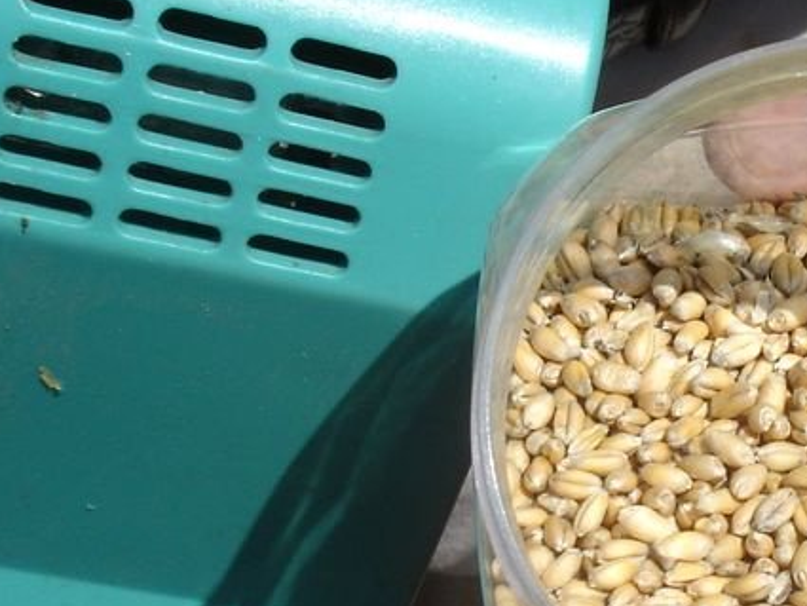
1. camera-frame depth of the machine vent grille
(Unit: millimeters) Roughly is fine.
405 mm
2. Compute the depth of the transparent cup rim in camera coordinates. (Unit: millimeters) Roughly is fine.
423 mm
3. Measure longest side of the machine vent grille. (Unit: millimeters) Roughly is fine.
48 mm
